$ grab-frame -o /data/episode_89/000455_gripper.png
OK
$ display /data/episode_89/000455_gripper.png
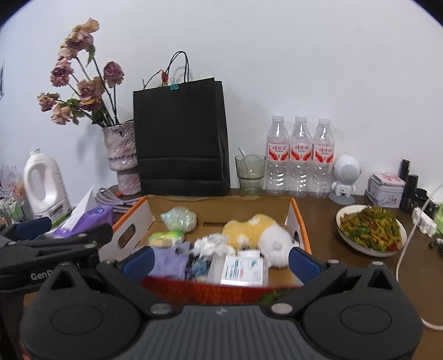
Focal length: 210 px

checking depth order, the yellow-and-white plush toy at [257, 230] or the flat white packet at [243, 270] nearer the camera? the flat white packet
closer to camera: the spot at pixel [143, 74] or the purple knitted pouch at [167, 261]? the purple knitted pouch at [167, 261]
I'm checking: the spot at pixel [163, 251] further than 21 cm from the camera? yes
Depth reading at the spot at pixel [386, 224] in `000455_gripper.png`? roughly 31.0 cm
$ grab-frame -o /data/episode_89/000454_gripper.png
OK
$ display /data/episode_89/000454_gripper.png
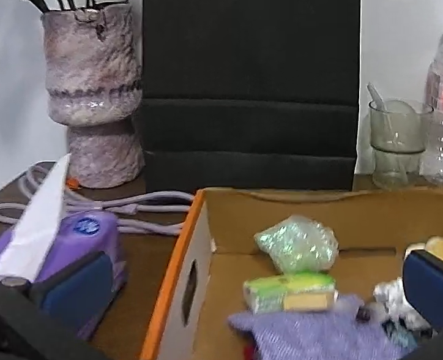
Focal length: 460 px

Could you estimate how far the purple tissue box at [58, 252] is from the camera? roughly 33.2 cm
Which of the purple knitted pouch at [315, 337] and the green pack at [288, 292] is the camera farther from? the green pack
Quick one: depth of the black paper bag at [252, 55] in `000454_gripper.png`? roughly 50.4 cm
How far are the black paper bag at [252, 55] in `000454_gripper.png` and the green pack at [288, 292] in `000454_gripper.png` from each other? roughly 28.2 cm
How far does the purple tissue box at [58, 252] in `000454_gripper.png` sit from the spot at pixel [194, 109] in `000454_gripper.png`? roughly 26.4 cm
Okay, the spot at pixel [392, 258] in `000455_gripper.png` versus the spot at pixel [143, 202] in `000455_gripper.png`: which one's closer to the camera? the spot at pixel [392, 258] in `000455_gripper.png`
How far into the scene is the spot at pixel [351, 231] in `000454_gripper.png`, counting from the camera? roughly 42.6 cm
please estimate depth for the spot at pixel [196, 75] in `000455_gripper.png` roughly 53.1 cm
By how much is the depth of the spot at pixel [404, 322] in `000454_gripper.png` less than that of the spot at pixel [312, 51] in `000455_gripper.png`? 11.4 cm
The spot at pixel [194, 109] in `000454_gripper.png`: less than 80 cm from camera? yes
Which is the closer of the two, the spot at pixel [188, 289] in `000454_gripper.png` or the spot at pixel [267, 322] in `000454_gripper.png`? the spot at pixel [267, 322] in `000454_gripper.png`
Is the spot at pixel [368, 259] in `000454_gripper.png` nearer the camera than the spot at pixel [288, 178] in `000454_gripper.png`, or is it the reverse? the spot at pixel [368, 259] in `000454_gripper.png`
